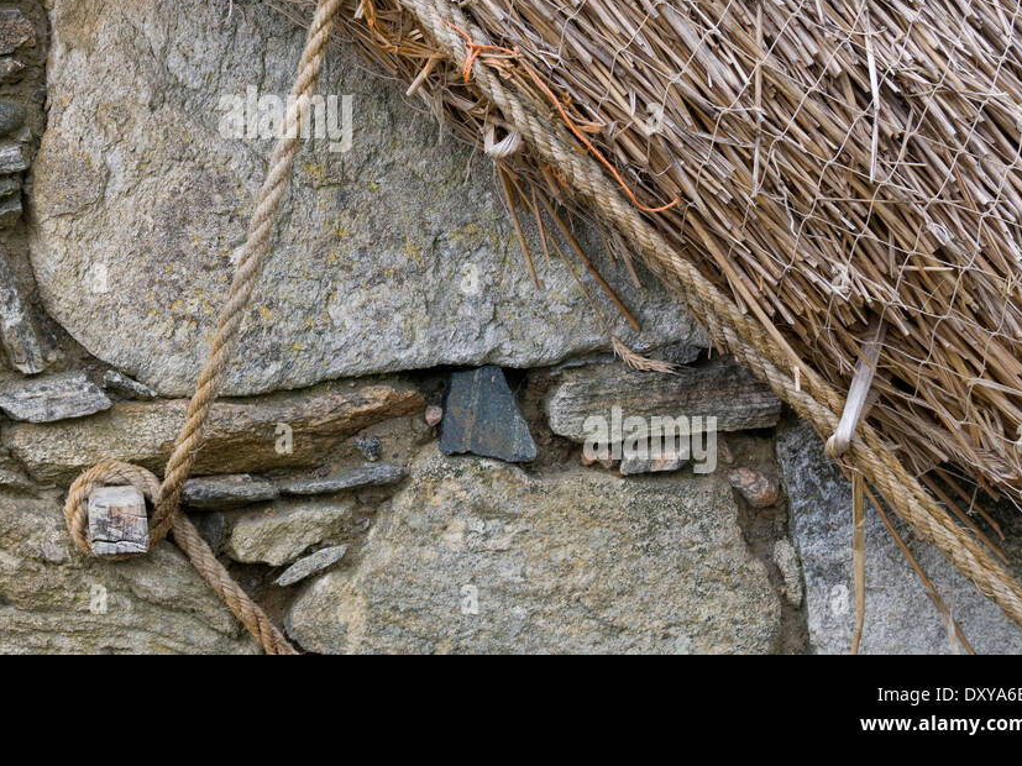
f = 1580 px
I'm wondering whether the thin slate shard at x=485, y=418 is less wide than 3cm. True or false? False.
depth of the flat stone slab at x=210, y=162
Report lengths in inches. 52.8in.
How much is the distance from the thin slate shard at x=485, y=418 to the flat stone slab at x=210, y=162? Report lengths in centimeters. 32.4cm.
